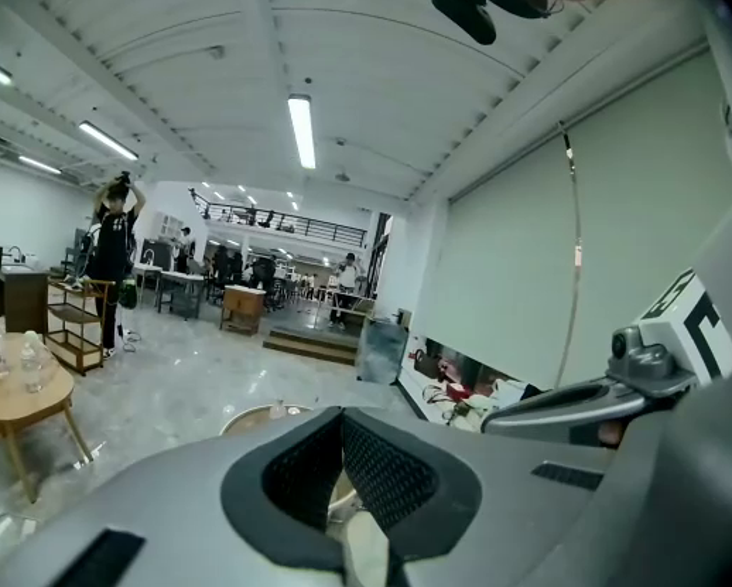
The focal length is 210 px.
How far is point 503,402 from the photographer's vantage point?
106.6cm

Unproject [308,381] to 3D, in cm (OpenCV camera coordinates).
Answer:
(-62.4, 98.1, 219.9)

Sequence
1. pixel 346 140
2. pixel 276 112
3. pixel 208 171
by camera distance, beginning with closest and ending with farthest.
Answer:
1. pixel 276 112
2. pixel 346 140
3. pixel 208 171

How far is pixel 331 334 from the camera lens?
3702 millimetres

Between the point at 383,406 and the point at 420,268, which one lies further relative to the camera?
the point at 420,268

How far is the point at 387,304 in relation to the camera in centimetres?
377.6

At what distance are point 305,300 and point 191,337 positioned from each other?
9.387 ft

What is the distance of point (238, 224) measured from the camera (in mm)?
4515

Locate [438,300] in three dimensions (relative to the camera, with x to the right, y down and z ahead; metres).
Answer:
(0.872, 0.081, 2.523)

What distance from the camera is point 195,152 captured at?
7.710 ft

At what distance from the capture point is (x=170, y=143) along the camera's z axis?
74.88 inches

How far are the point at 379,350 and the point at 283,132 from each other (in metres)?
2.995

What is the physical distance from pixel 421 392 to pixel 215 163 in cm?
466.5

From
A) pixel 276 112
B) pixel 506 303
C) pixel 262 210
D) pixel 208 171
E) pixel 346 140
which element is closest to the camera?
pixel 506 303

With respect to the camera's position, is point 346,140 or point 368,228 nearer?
point 346,140

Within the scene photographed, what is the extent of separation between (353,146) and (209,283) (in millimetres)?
3703

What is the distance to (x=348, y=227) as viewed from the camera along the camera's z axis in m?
5.103

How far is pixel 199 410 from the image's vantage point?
114.4 cm

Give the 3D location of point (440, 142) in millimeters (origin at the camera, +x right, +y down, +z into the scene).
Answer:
(846, -1652, 2054)

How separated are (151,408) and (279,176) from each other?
12.310ft

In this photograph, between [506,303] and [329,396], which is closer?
[506,303]

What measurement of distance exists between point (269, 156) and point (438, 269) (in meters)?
2.947

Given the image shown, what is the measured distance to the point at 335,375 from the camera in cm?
257.2
